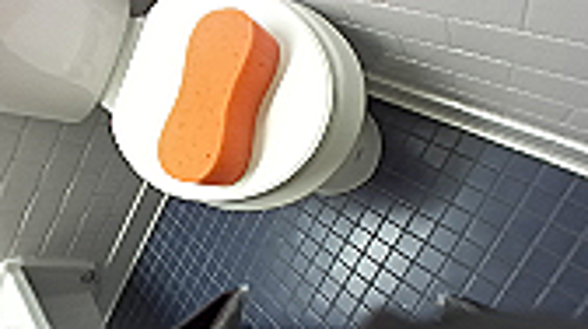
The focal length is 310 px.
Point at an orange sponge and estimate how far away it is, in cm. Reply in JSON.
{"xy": [232, 50], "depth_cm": 37.1}
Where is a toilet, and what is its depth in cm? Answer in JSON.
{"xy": [316, 124], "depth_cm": 36.6}
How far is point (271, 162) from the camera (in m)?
0.39
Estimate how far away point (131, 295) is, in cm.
120.0
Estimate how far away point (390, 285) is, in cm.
72.1
